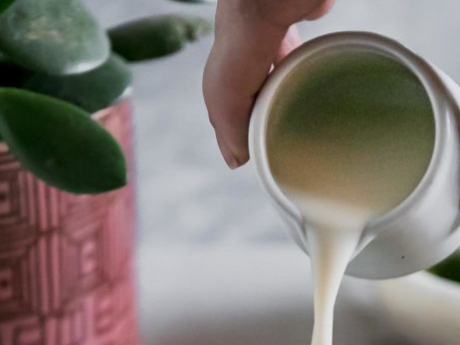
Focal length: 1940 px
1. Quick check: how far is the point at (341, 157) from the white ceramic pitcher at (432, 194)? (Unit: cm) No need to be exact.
4 centimeters.
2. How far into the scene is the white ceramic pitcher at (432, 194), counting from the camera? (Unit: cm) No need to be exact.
55 centimeters.
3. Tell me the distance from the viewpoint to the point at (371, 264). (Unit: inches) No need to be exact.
23 inches.
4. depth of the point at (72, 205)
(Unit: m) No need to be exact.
0.70 meters.
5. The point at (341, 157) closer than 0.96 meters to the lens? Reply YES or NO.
YES.
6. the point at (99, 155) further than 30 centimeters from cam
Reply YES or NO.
YES.
